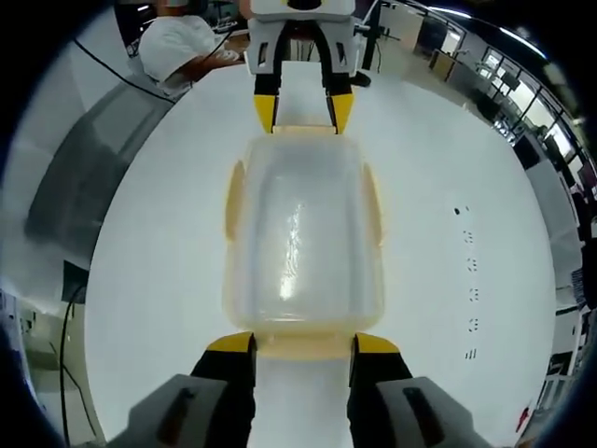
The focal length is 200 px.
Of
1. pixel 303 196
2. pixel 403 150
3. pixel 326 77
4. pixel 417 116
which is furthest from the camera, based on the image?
pixel 417 116

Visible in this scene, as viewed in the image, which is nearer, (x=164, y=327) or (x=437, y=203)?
(x=164, y=327)

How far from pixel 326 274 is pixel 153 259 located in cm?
21.0

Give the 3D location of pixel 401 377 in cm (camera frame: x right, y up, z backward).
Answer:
(4.1, -5.6, -5.6)

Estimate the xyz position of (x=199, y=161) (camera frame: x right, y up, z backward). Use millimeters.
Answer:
(-152, 115, -253)

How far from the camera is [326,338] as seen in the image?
0.107 meters

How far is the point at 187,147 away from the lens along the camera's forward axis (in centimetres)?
26.6

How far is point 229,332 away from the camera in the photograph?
174mm

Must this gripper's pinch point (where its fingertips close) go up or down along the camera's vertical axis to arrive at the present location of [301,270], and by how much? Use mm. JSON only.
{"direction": "up", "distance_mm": 26}

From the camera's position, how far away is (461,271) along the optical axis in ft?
0.642

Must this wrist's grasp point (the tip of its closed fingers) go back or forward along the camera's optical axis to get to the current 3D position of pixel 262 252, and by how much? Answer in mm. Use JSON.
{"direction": "forward", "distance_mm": 57}

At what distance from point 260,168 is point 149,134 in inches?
12.88

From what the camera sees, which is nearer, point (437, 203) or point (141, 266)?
point (141, 266)

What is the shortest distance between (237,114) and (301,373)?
0.401 m

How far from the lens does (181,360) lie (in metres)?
0.157

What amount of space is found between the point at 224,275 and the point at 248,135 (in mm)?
213

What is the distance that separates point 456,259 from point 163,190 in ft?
1.394

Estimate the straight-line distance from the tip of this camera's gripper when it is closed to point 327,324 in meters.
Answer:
0.038

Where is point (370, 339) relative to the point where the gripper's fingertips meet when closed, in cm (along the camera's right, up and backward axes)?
(2.8, -0.1, 3.4)

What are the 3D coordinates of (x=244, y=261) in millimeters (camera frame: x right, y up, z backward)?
(-52, -23, -182)

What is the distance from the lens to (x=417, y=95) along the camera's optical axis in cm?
36.5

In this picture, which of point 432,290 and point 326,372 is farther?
point 432,290

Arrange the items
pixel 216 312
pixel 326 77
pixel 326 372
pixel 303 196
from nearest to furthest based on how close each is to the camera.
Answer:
pixel 326 77 < pixel 326 372 < pixel 216 312 < pixel 303 196

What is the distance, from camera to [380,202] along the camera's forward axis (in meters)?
0.228

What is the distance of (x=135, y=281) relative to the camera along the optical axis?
186 millimetres

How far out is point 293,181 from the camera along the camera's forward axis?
0.217 m

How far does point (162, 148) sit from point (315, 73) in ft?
1.324
